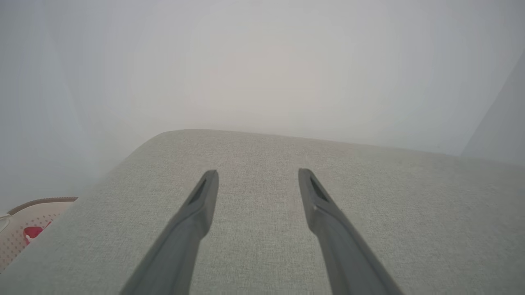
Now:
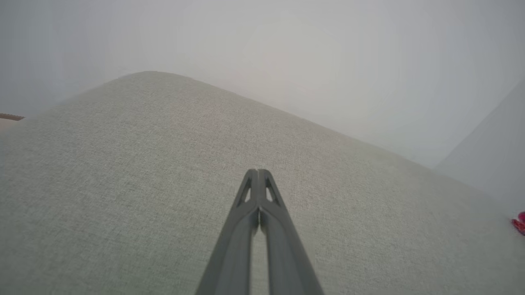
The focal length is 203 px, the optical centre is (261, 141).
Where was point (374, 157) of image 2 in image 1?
[394, 162]
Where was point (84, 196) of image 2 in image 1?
[133, 271]
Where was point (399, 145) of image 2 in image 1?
[421, 137]
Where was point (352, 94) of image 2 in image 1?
[356, 101]
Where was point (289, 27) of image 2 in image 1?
[278, 59]
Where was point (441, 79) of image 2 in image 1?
[441, 63]
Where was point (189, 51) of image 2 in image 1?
[195, 104]
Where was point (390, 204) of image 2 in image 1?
[421, 210]
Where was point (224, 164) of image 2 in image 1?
[248, 210]
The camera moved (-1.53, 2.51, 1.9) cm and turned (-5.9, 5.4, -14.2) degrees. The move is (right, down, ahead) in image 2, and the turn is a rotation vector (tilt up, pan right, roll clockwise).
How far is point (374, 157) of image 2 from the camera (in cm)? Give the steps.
In image 1: (394, 162)
Lens distortion: small
With the camera's turn undone = (394, 162) rotated by (5.9, -5.4, 14.2) degrees = (361, 168)
Shift in x = 361 − 374 = -13 px
Pixels from centre = 361 − 261 = 100 px
Depth = (focal length × move right − pixels from centre × move ahead) ÷ shift = (203 × (-1.53) − 100 × 1.9) ÷ (-13) = (-310.59 − 190) ÷ (-13) = -500.59 ÷ (-13) = 38.5 cm
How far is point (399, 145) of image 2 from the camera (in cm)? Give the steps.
In image 1: (421, 137)
Lens distortion: small
With the camera's turn undone = (421, 137) rotated by (5.9, -5.4, 14.2) degrees = (391, 152)
Shift in x = 391 − 399 = -8 px, too small to triangulate
Estimated depth ≈ 70.7 cm
